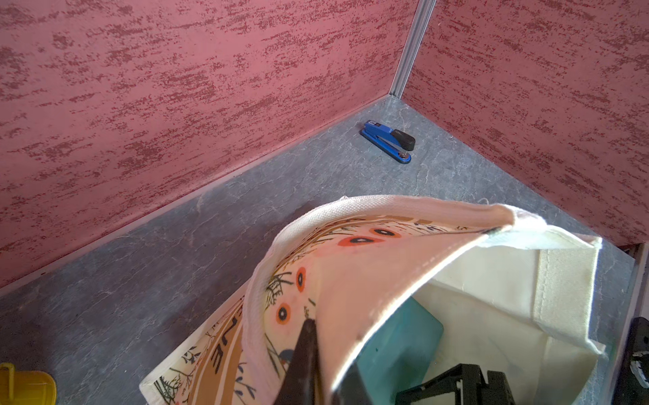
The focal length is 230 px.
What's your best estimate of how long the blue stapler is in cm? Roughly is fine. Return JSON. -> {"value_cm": 13}
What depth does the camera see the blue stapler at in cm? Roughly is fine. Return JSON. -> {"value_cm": 60}
